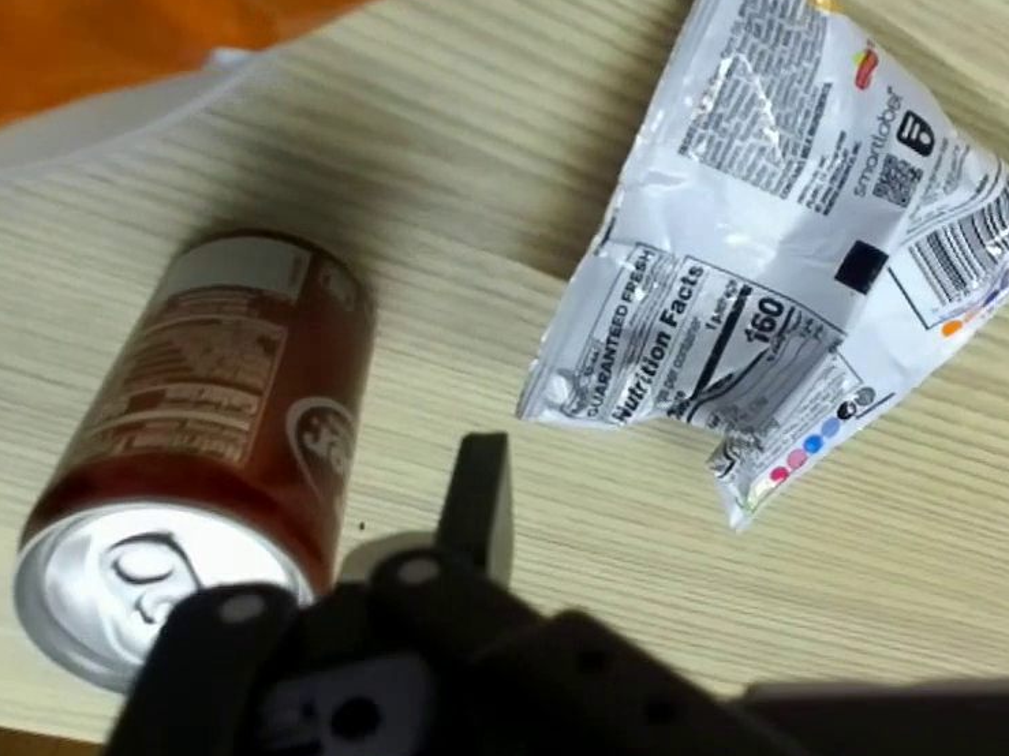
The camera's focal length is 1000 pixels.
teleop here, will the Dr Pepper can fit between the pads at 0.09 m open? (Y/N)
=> Y
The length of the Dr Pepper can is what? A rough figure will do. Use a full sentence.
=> Judging from the image, the Dr Pepper can is about 0.11 m long.
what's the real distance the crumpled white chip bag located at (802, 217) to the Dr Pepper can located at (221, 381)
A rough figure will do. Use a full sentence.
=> Measured point to point, the crumpled white chip bag and the Dr Pepper can are 0.14 m apart.
